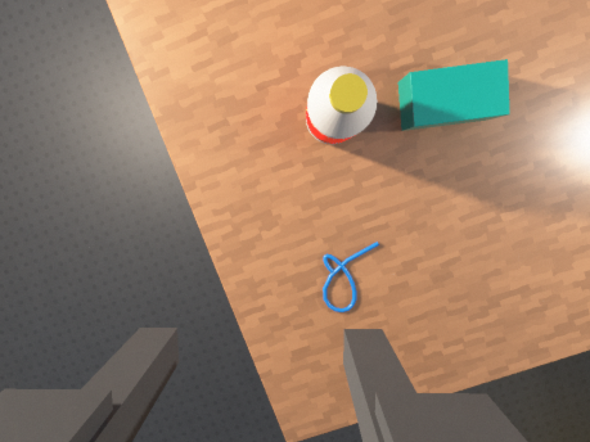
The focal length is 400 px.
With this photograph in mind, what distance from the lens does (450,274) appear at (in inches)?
20.10

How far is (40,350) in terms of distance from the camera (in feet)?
4.426

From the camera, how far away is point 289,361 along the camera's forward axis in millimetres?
528

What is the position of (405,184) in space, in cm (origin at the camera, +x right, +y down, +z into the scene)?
(13.5, -4.5, 49.6)

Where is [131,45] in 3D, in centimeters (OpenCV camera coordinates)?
(-19.5, -20.9, 47.7)

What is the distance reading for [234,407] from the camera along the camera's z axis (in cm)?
137.2

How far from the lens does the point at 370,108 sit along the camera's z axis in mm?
366

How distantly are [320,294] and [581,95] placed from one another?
0.390 m

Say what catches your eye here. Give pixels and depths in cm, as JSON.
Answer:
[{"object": "box", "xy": [454, 95], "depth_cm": 43.1}, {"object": "bottle", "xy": [343, 100], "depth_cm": 32.9}]

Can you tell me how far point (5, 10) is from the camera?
1.206 m

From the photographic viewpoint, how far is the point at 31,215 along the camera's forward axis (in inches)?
50.68

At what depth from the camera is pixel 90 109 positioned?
1242mm
